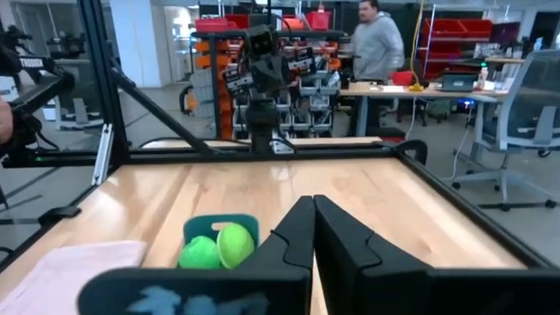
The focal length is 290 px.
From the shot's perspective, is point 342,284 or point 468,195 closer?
point 342,284

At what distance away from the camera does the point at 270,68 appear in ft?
1.800

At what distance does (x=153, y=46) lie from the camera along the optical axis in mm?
4604

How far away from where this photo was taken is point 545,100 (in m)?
1.860

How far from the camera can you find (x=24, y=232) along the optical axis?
1708 mm

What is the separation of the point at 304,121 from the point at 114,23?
391.7 centimetres

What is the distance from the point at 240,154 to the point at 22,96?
1.708 feet

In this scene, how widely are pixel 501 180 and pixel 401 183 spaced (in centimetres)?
204.7

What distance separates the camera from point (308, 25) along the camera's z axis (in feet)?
6.522

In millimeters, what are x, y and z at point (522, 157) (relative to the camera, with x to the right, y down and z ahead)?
(2478, -5, 2932)

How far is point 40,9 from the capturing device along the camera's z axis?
3.692 meters

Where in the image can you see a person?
[377,42]

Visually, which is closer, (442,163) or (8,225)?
(8,225)

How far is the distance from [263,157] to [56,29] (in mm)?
4452

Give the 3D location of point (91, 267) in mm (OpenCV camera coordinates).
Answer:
(-238, 139, 368)

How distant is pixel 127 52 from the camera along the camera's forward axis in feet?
14.979

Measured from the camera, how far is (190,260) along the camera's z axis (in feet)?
1.115

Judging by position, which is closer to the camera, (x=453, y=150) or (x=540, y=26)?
(x=453, y=150)
